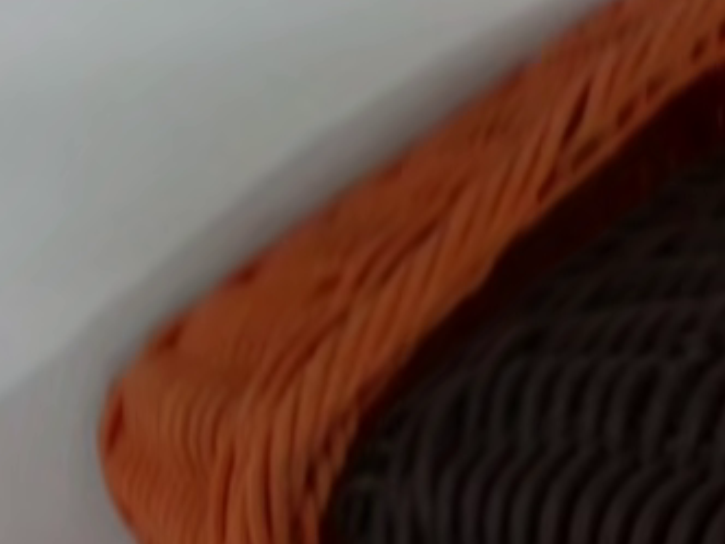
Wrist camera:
Q1. In this picture, how far from the camera is point (551,210)?
A1. 23.7 cm.

Q2. Looking at this photo, would you say point (195,129) is nearer to the camera than point (433,99)? (Y/N)
A2. Y.

Q3. Which is the far one, point (551,1) or point (673,44)?
A3. Point (551,1).

Q4. Which sits further from the lens, point (426,156) or point (267,499)?
A4. Point (426,156).

Q5. Point (551,210) from point (673,44), distance?
A5. 5.0 cm.

